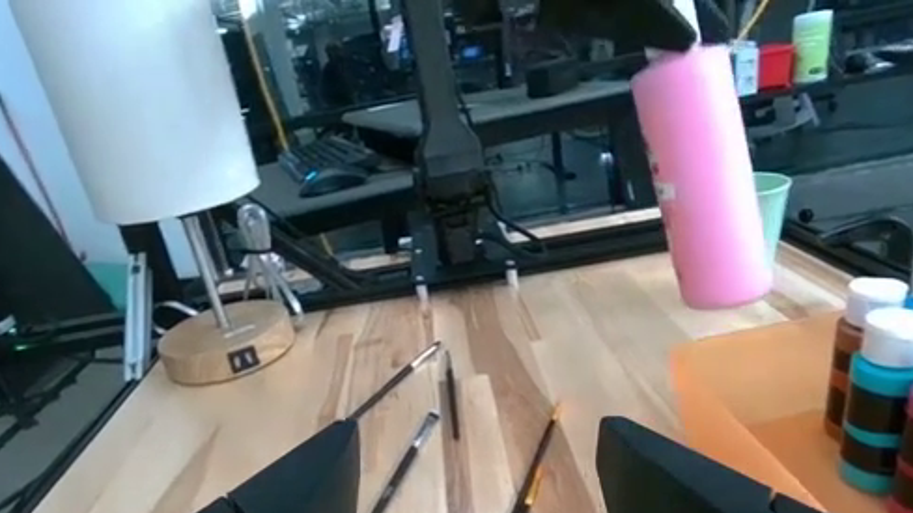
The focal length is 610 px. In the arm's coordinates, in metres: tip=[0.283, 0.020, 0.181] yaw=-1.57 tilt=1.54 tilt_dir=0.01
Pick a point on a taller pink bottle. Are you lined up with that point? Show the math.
Taller pink bottle: at (684, 90)
Going straight down, the gripper lands: below the picture
Gap right in the picture ≈ 0.123 m
Gap up in the picture ≈ 0.233 m
Picture right, in the arm's axes = (cos(yaw), sin(yaw)) = (cos(-1.57), sin(-1.57)) = (0.001, -1.000)
Picture up, in the arm's axes = (-sin(yaw), cos(yaw)) = (1.000, 0.001)
Move = gap right * picture right + gap up * picture up = 0.123 * (0.001, -1.000) + 0.233 * (1.000, 0.001) = (0.233, -0.123) m
Goal = tip + move = (0.283, 0.020) + (0.233, -0.123) = (0.516, -0.103) m
Distance to move = sqrt(0.233^2 + (-0.123)^2) = 0.263 m
Lined up (within 0.02 m)? 0.263 >= 0.02, so no
